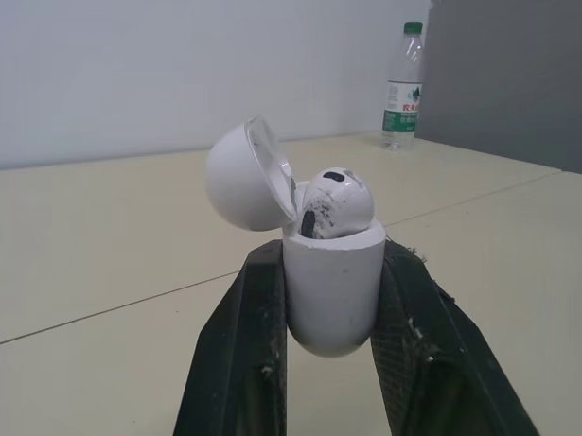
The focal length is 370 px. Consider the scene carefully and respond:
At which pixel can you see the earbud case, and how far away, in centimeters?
[331, 297], 7.2 centimeters

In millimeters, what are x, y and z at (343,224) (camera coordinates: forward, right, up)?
(71, 10, -1)

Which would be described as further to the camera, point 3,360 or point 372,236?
point 3,360

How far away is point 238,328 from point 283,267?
19 mm

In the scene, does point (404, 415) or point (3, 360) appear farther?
point (3, 360)

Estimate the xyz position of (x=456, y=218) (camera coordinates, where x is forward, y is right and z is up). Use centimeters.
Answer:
(41.6, 18.7, 0.0)

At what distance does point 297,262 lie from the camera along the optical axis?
0.072 m

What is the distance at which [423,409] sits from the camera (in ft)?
0.205

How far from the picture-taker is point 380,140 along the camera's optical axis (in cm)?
81.8

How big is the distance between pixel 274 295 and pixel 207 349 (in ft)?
0.048

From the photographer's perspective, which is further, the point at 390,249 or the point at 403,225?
the point at 403,225

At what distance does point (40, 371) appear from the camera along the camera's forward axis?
194mm

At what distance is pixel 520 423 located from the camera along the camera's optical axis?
2.06 inches

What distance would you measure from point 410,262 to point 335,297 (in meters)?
0.018

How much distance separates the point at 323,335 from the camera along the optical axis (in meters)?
0.075

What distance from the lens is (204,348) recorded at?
0.204 ft

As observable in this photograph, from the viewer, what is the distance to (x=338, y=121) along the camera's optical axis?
2.746 feet

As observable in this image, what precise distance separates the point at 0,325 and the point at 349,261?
9.80 inches
